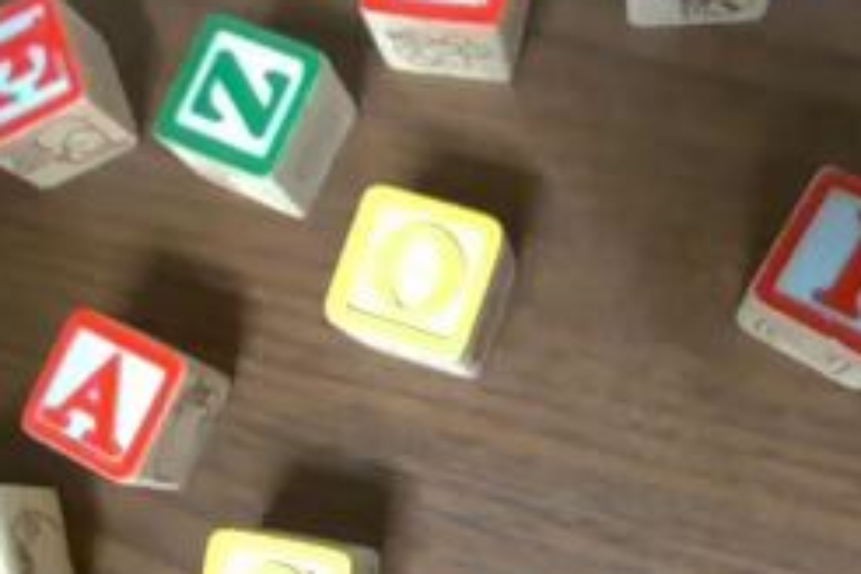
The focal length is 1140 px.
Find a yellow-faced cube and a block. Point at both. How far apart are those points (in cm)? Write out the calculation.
Yellow-faced cube: at (425, 271), depth ≈ 22.6 cm
Block: at (859, 267), depth ≈ 20.8 cm
Difference across the image ≈ 7.9 cm
Depth difference = 22.6 − 20.8 = 1.8 cm
Distance = √(difference across the image² + depth difference²) = √(7.9² + 1.8²) = 8.1 cm
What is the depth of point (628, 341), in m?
0.246
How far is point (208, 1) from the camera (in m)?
0.277
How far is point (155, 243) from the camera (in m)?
0.272
